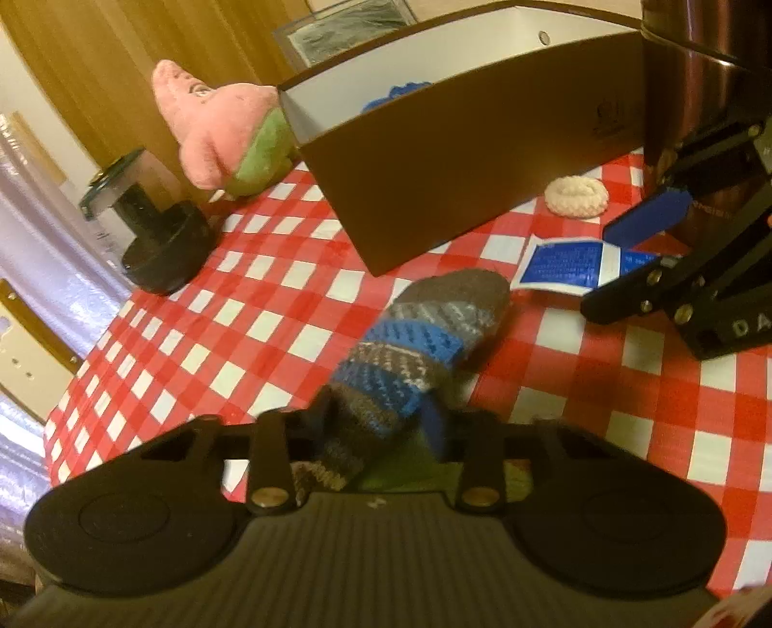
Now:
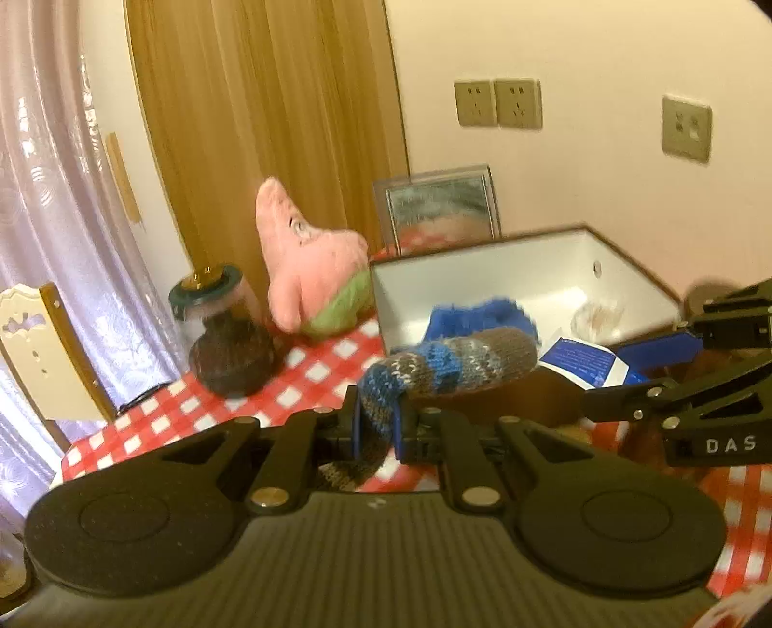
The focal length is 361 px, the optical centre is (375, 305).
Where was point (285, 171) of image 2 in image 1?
[178, 53]
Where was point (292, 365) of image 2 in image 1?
[229, 232]
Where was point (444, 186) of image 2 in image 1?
[351, 13]
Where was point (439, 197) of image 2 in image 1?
[349, 25]
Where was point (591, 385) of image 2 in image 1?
moved
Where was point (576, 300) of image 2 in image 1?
hidden
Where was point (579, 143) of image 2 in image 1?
out of view
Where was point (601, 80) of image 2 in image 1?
out of view
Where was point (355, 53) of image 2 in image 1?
out of view
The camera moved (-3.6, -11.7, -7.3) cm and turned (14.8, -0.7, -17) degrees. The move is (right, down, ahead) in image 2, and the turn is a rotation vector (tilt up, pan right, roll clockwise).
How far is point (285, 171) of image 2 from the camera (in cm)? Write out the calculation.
Match in image 1: (178, 53)
Lens distortion: too large to triangulate
Depth by eye ≈ 54.5 cm
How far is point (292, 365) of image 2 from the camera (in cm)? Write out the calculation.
Match in image 1: (229, 232)
Lens distortion: too large to triangulate
Depth by eye ≈ 50.1 cm
